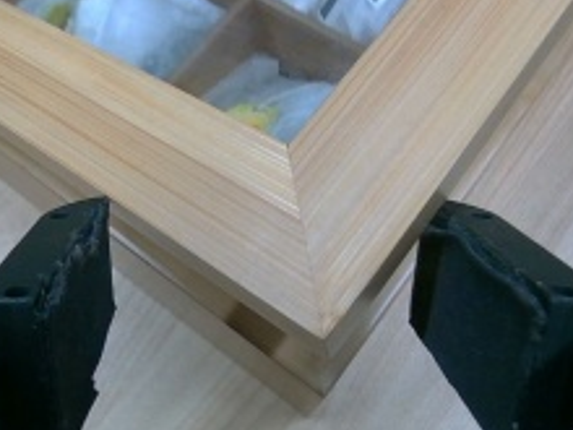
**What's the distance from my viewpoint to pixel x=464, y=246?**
approx. 3.7 inches

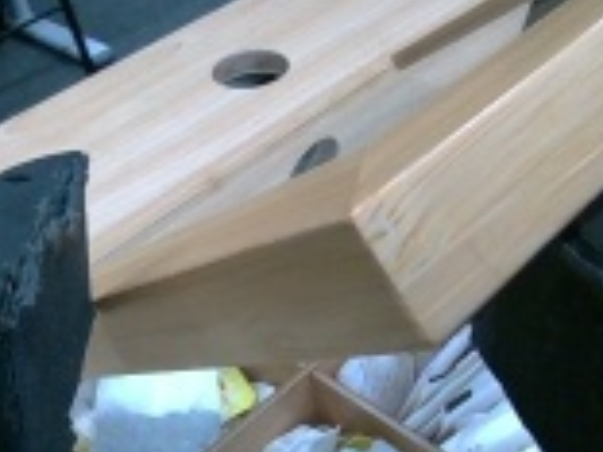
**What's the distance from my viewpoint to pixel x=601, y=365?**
approx. 3.3 inches

